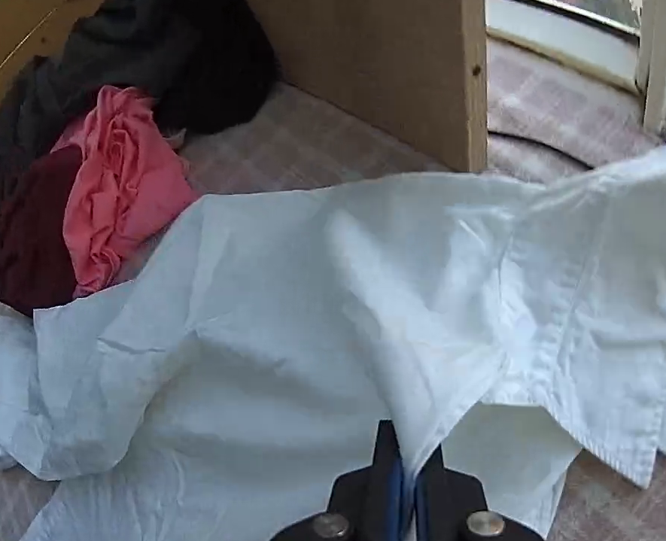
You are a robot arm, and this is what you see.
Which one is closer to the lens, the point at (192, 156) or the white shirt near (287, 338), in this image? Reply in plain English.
When the point at (192, 156) and the white shirt near (287, 338) are compared by distance to the camera, the closer is the white shirt near (287, 338).
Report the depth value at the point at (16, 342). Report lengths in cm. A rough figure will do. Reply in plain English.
From where the picture was taken, the point at (16, 342) is about 39 cm away.
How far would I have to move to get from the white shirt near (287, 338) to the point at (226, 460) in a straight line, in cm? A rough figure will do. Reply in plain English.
A string stretched from the white shirt near (287, 338) to the point at (226, 460) would measure 7 cm.
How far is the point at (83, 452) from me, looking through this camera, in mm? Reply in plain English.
From the viewpoint of this photo, the point at (83, 452) is 252 mm away.
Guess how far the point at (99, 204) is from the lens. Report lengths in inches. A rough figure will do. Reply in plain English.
The z-distance from the camera to the point at (99, 204) is 14 in.
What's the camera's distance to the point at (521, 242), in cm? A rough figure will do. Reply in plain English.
From the lens, the point at (521, 242) is about 20 cm away.
